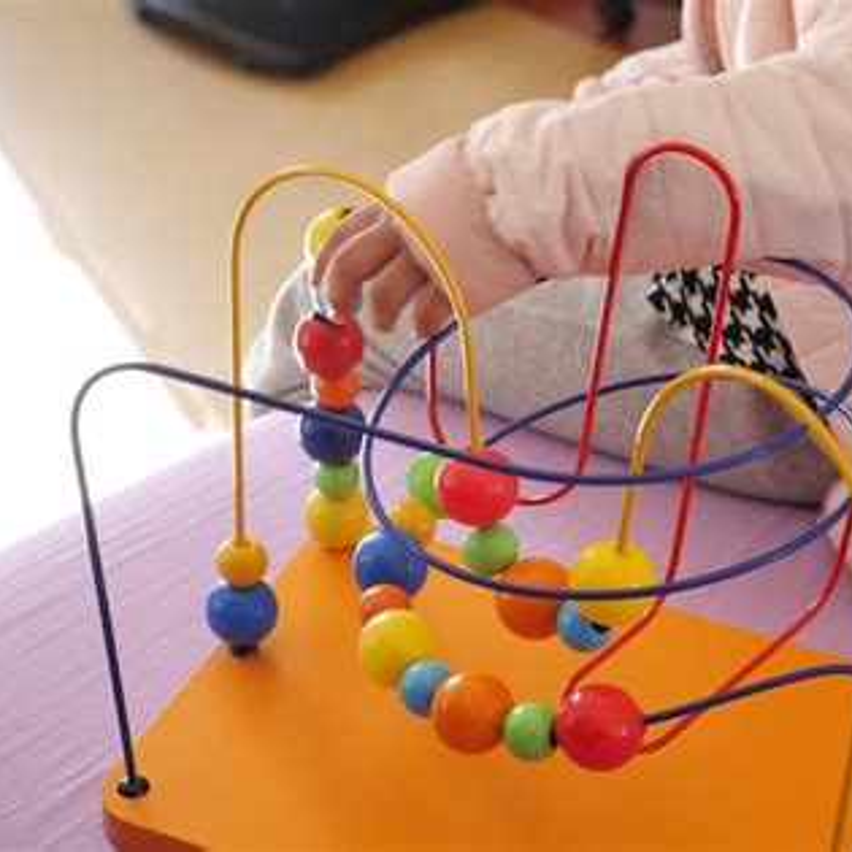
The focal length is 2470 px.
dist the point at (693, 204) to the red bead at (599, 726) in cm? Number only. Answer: 16
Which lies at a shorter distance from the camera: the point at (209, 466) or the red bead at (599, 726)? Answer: red bead at (599, 726)
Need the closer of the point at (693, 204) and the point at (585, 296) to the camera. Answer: point at (693, 204)
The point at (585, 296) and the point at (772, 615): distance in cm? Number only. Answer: 16
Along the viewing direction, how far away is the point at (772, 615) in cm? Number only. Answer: 88
